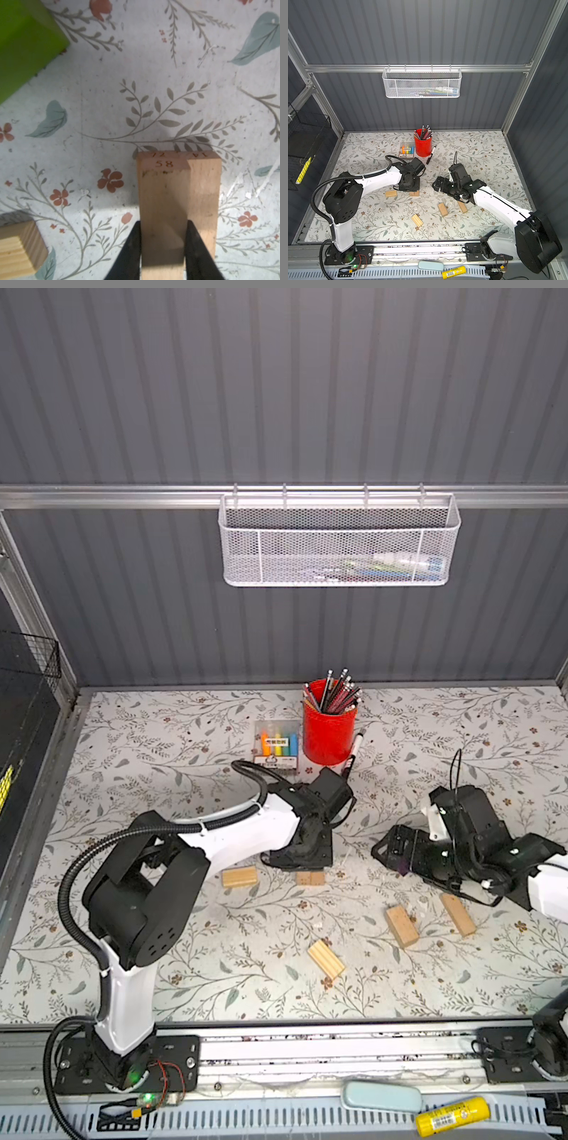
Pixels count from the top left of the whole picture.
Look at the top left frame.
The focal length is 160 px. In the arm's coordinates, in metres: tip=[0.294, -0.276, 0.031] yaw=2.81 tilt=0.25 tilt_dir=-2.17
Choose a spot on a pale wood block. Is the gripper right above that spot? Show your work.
Pale wood block: pixel (162, 194)
Going straight down, the gripper lands at: (162, 231)
Offset right in the image: about 0.000 m
Offset up in the image: about 0.028 m
Image right, in the arm's axes = (cos(yaw), sin(yaw)) = (cos(2.81), sin(2.81)) = (-0.946, 0.326)
Image up, in the arm's axes = (-sin(yaw), cos(yaw)) = (-0.326, -0.946)
Move = offset right * image right + offset up * image up = 0.000 * (-0.946, 0.326) + 0.028 * (-0.326, -0.946) = (-0.009, -0.026) m
Target = tip + move = (0.294, -0.276) + (-0.009, -0.026) = (0.285, -0.302) m
Distance to move = sqrt((-0.009)^2 + (-0.026)^2) = 0.028 m
Lined up (within 0.02 m)? 0.028 >= 0.02, so no
